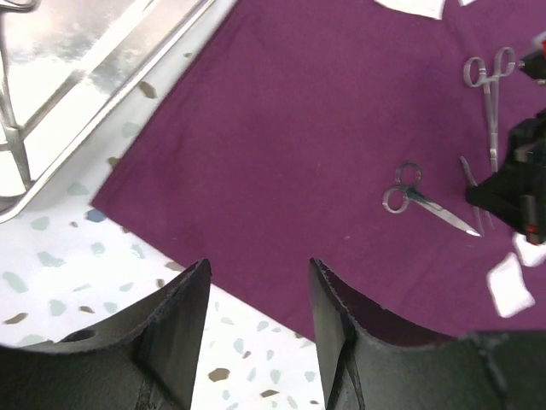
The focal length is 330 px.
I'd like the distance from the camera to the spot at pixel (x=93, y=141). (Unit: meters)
0.232
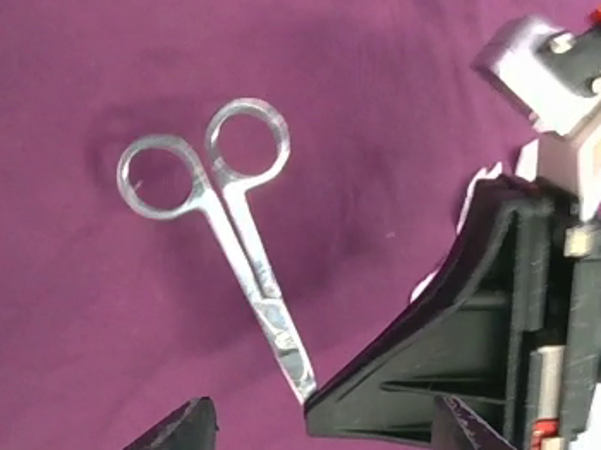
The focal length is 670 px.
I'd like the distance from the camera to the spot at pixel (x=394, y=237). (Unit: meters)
0.369
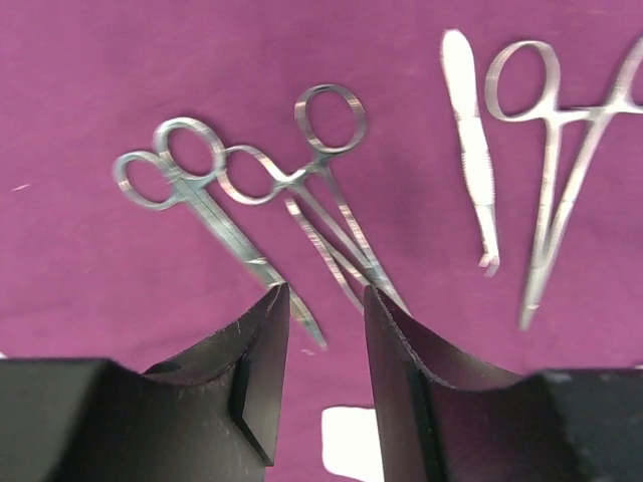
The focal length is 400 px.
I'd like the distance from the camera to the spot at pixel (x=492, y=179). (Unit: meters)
0.163
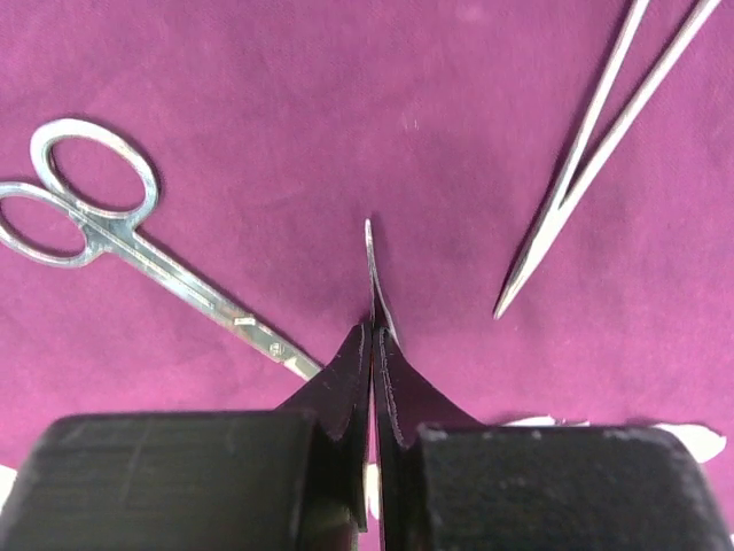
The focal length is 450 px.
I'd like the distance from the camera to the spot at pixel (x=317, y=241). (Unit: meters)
0.124
